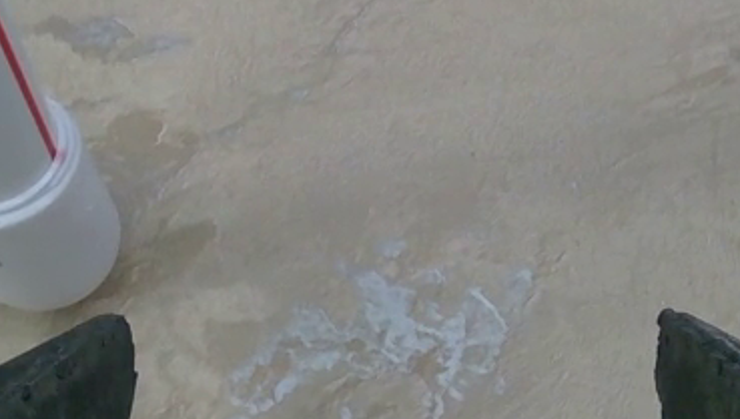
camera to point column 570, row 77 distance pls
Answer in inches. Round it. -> 10 inches
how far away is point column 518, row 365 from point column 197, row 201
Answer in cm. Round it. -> 9 centimetres
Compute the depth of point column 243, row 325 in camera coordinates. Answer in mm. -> 209 millimetres
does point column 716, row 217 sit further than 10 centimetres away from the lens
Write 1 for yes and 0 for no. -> 1
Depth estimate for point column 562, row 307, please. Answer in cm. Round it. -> 21 centimetres
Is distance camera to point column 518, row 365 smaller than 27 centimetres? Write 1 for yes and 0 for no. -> 1
